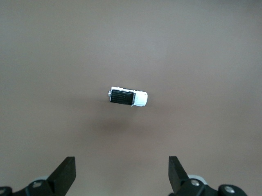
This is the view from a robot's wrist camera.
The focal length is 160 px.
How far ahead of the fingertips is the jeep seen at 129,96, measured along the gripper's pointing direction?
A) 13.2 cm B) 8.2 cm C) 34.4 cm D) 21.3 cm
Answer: C
